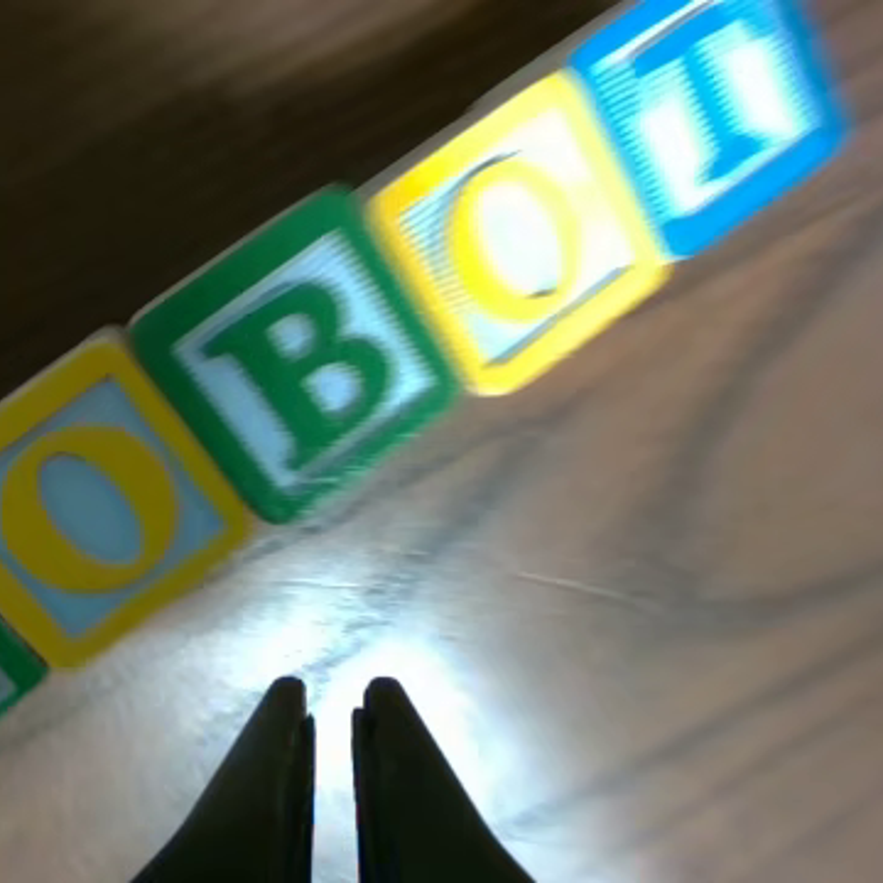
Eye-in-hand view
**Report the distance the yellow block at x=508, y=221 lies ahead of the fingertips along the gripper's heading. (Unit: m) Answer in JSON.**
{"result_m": 0.027}

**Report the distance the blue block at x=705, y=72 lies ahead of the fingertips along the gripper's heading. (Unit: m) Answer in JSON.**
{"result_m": 0.038}

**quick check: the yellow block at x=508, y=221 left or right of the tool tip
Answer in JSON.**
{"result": "right"}

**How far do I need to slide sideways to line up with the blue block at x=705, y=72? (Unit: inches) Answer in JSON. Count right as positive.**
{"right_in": 1.9}

